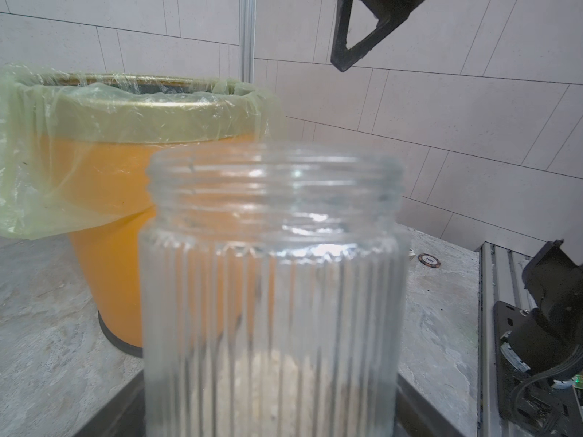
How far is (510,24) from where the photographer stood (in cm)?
49.0

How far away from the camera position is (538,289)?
318 millimetres

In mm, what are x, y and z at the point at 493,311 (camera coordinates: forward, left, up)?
(420, -321, -140)

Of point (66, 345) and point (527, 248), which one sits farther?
point (527, 248)

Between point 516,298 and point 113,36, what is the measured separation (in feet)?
2.88

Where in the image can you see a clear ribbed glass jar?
(268, 283)

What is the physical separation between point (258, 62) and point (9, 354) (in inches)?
31.79

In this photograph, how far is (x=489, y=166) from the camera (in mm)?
568

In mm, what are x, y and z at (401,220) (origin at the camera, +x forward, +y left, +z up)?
(695, -294, -9)

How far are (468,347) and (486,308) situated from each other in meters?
0.11

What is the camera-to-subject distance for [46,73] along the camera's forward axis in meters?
0.24

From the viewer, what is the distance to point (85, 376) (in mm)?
244

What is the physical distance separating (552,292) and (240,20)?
86.8cm

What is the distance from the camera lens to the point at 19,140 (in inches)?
6.33

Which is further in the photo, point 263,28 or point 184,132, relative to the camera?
point 263,28

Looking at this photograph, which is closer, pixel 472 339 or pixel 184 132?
pixel 184 132

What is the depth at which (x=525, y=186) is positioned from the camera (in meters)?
0.55

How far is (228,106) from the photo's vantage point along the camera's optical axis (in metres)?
0.20
